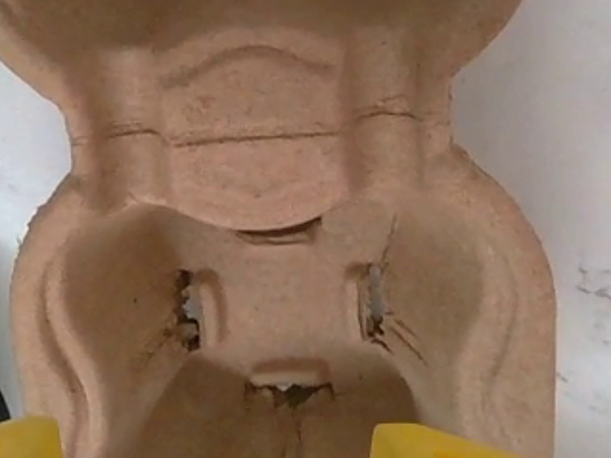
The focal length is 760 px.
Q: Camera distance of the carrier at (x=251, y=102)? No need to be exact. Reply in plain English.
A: It's roughly 5 inches from the lens.
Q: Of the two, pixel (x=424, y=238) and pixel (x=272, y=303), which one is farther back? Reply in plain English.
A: Pixel (x=272, y=303).
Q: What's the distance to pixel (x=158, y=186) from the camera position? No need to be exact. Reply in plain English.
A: Approximately 6 inches.
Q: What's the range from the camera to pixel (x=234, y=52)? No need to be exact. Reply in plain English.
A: Around 5 inches.
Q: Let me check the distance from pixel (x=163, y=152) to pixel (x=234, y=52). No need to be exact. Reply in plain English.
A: Approximately 1 inch.
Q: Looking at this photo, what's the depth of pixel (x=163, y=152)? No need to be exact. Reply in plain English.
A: The depth is 6 inches.
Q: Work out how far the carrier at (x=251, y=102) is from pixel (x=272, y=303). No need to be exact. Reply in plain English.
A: I'd say 3 inches.
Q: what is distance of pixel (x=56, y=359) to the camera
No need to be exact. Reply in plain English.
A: That's 6 inches.
